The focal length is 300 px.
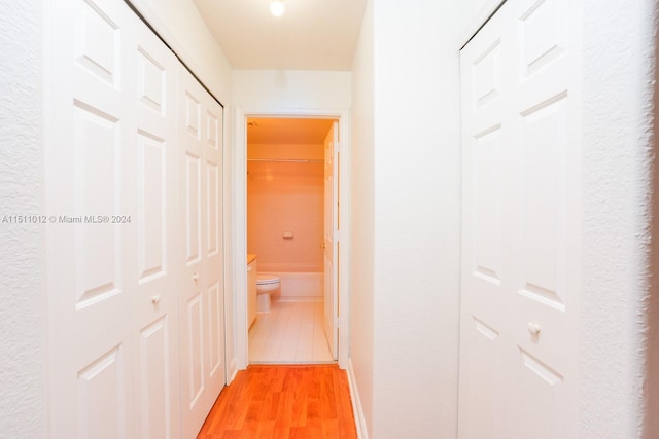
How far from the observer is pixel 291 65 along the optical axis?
7.27 feet

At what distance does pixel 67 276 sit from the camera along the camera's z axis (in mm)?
788

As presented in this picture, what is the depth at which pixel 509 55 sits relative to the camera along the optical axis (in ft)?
3.19

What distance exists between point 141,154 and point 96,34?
1.28 feet

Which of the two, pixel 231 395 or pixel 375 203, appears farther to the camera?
pixel 231 395

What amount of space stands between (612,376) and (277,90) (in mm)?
2339

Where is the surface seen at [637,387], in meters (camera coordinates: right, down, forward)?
(0.53, 0.29, 0.51)

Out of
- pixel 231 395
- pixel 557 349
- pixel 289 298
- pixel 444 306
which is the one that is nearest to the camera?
pixel 557 349

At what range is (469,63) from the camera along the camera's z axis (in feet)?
4.05

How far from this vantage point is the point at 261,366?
93.9 inches

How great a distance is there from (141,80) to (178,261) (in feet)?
2.56

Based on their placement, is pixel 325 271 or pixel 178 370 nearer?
pixel 178 370

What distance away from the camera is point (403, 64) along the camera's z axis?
1302 mm

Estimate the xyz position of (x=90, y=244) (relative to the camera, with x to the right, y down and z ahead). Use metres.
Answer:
(-0.71, 0.07, 0.88)

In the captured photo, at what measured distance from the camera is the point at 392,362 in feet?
4.33

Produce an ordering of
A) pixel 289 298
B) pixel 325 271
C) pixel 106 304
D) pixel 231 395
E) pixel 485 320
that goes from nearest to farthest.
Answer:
1. pixel 106 304
2. pixel 485 320
3. pixel 231 395
4. pixel 325 271
5. pixel 289 298

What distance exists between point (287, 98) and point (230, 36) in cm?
56

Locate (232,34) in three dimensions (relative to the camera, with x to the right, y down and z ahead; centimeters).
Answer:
(-60, -115, 184)

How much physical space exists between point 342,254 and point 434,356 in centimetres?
111

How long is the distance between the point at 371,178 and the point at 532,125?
67cm

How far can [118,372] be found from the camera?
3.29 feet

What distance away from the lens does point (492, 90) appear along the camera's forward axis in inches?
42.3

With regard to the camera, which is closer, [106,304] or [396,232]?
[106,304]
